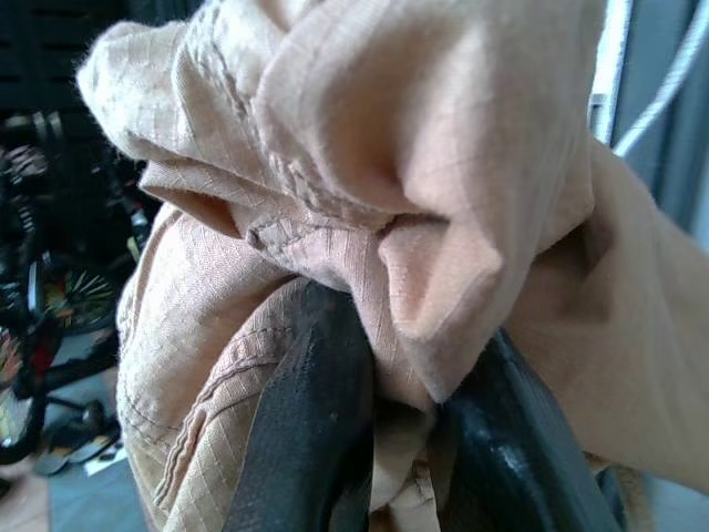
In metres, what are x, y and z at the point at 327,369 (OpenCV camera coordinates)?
(-0.004, 0.015, 0.062)

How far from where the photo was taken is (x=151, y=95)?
63 millimetres

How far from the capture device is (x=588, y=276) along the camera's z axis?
0.294ft

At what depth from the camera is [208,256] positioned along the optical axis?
0.10 m

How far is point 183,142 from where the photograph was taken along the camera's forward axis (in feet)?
0.20

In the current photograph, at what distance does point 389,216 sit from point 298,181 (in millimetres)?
13

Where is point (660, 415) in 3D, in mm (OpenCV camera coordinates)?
(63, 32, 91)

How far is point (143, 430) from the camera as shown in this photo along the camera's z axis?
115 millimetres

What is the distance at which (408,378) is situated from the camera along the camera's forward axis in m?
0.06

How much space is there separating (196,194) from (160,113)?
0.62 inches

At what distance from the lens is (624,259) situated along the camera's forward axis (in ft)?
0.29

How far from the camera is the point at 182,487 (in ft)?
0.29

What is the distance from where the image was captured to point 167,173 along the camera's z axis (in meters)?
0.07

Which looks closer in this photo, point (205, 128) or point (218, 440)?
point (205, 128)

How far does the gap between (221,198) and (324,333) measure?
0.03 metres

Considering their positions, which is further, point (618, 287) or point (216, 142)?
point (618, 287)

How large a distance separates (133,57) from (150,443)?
0.314 feet

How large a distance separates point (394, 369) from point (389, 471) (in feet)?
0.09

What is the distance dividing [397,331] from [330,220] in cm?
1.8

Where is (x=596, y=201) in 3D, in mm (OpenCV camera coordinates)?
(48, -12, 88)
